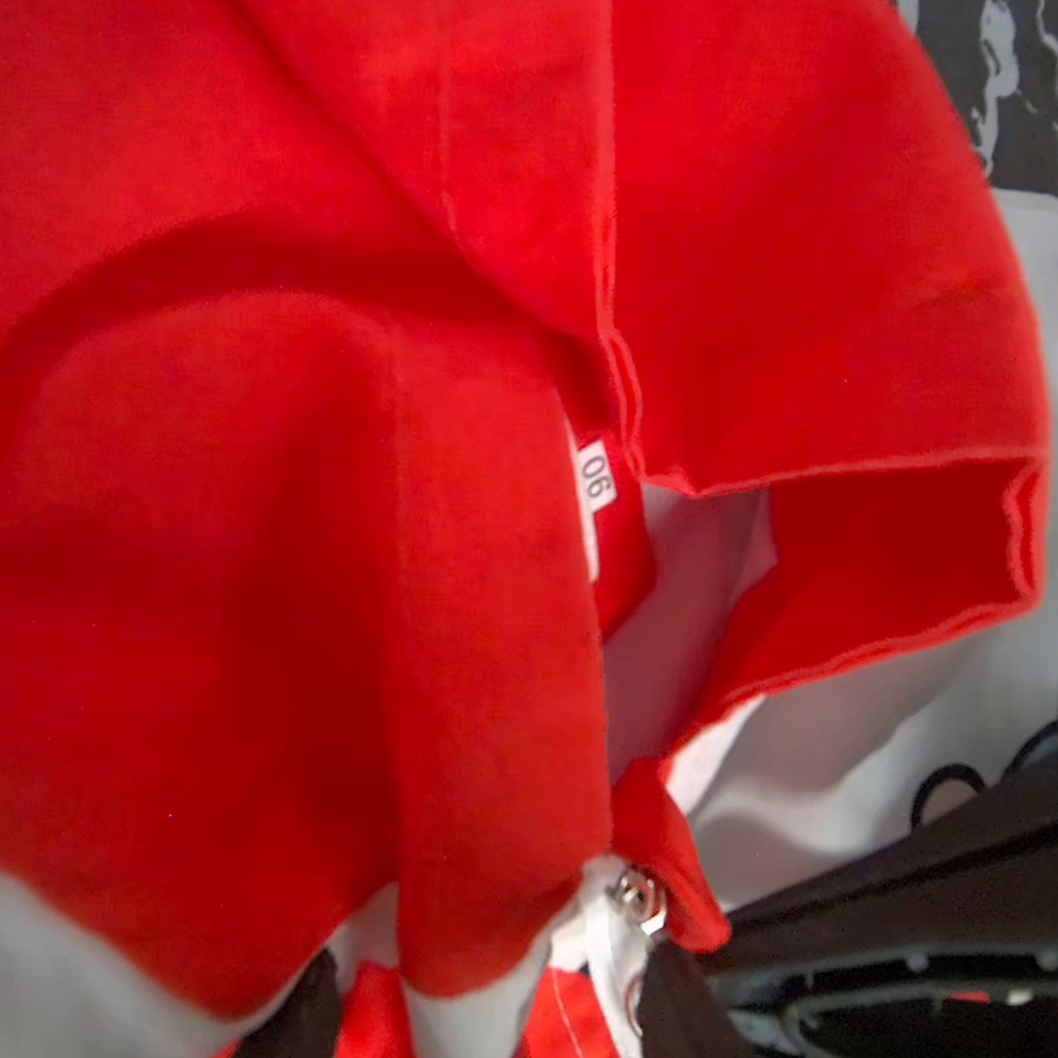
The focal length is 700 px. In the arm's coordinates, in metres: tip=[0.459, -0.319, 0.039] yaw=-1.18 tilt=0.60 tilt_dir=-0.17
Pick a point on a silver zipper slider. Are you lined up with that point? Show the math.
Silver zipper slider: at (639, 897)
Spot straight below the gripper: (503, 984)
Offset right in the picture ≈ 0.016 m
Offset up in the picture ≈ 0.013 m
Picture right, in the arm's axes = (cos(yaw), sin(yaw)) = (cos(-1.18), sin(-1.18)) = (0.381, -0.925)
Picture up, in the arm's axes = (-sin(yaw), cos(yaw)) = (0.925, 0.381)
Move = offset right × picture right + offset up × picture up = 0.016 × (0.381, -0.925) + 0.013 × (0.925, 0.381) = (0.018, -0.010) m
Goal = tip + move = (0.459, -0.319) + (0.018, -0.010) = (0.477, -0.329) m
Length of the move = √(0.018² + (-0.010)²) = 0.021 m
Lined up (within 0.02 m)? 0.021 ≥ 0.02, so no
